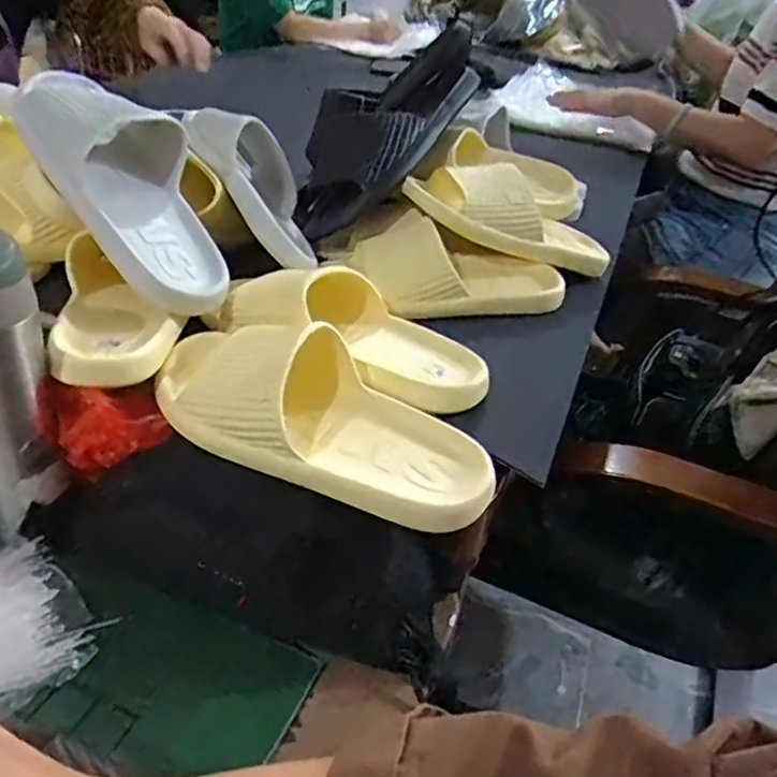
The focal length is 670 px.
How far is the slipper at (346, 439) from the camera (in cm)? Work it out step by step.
Edges: (165, 361), (495, 487)
True size across the view ≈ 24.4 cm
Size in the image = √((495 − 165)² + (487 − 361)²) = 353 px
Depth = focal length × true size ÷ size in the image = 670 × 24.4 ÷ 353 = 46.3 cm
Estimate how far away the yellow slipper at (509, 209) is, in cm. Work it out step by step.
Edges: (403, 182), (610, 260)
True size across the view ≈ 22.7 cm
Size in the image = √((610 − 403)² + (260 − 182)²) = 221 px
Depth = focal length × true size ÷ size in the image = 670 × 22.7 ÷ 221 = 68.8 cm
